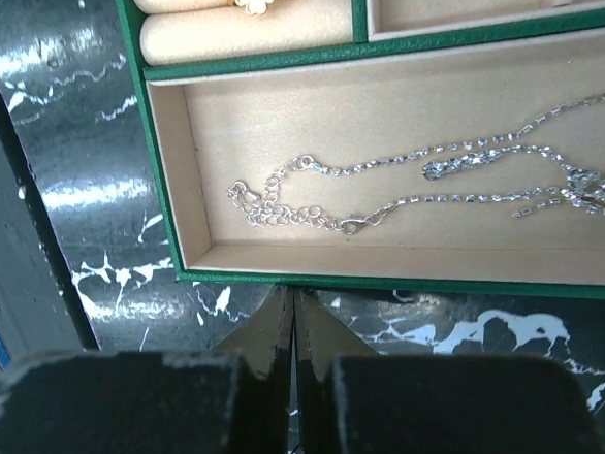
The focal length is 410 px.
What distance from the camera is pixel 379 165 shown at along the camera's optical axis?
0.415 ft

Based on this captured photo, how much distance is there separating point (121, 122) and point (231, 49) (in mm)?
64

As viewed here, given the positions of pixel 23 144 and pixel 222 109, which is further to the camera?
pixel 23 144

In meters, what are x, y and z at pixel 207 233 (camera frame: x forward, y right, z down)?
(0.148, -0.035, 0.002)

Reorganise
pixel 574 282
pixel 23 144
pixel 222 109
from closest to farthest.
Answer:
pixel 574 282, pixel 222 109, pixel 23 144

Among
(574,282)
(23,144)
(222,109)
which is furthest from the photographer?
(23,144)

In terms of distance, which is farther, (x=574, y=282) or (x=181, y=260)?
(x=181, y=260)

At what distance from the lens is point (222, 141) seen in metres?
0.14

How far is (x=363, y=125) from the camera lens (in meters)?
0.12

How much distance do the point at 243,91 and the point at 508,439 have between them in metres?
0.12

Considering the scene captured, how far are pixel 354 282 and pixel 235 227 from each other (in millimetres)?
49

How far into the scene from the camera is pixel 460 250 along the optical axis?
12.9cm

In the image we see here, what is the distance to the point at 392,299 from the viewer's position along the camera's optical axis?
0.14 metres

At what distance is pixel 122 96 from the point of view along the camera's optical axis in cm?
14.8

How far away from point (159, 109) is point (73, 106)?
0.05m

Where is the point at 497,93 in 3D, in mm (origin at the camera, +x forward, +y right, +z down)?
(110, 53, -36)

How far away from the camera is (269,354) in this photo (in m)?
0.08

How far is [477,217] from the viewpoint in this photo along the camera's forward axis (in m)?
0.12

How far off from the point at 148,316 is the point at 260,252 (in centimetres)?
7.5

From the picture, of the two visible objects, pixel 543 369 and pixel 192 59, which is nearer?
pixel 543 369

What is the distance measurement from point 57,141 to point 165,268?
68mm

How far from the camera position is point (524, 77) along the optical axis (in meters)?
0.11

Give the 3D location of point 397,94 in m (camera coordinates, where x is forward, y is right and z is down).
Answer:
(0.118, 0.028, -0.038)
